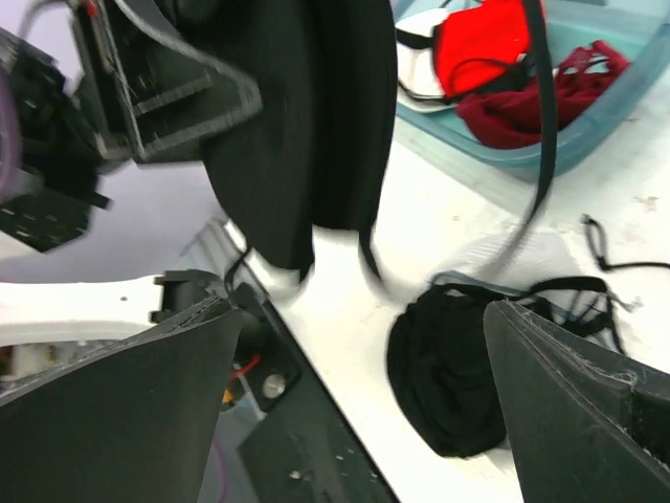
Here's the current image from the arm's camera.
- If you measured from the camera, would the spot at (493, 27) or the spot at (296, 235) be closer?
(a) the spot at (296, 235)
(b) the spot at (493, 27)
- (a) the spot at (296, 235)
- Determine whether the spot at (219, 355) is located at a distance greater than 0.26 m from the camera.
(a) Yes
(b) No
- (b) No
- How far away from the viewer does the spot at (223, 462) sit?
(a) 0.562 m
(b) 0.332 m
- (a) 0.562 m
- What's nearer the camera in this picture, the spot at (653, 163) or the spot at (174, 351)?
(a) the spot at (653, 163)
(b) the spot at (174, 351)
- (b) the spot at (174, 351)
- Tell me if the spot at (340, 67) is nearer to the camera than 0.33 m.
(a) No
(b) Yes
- (b) Yes
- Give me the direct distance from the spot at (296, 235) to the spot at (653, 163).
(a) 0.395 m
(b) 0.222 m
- (a) 0.395 m
